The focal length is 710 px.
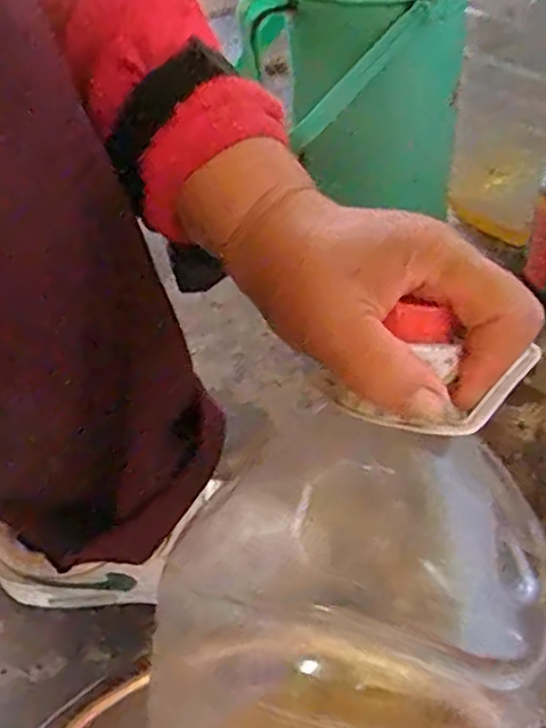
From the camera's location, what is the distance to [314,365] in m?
0.276

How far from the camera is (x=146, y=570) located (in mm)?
471

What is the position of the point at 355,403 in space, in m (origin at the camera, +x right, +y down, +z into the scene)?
(0.031, 0.015, 0.265)

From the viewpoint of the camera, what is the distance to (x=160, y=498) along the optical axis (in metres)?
0.401

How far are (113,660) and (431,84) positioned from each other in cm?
49.9

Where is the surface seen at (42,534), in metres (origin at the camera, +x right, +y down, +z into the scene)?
(-0.127, 0.095, 0.400)

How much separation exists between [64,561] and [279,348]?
0.328m

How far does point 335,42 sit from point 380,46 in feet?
0.169

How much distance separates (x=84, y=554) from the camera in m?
0.402

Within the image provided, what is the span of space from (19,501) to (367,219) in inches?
9.92

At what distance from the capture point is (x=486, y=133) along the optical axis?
683 mm

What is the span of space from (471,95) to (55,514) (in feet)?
1.771

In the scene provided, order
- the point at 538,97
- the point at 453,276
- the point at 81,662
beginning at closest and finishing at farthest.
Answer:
the point at 453,276
the point at 81,662
the point at 538,97

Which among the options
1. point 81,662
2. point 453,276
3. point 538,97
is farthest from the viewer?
point 538,97

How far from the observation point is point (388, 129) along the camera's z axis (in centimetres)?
62.9

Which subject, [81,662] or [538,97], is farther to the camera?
[538,97]

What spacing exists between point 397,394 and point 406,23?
0.389m

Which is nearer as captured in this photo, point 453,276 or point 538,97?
point 453,276

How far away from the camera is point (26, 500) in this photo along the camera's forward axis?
0.398 meters

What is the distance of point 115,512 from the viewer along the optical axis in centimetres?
40.2

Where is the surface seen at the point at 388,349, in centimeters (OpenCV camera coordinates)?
(4.1, -0.5, 25.0)

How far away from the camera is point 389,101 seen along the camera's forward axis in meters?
0.605
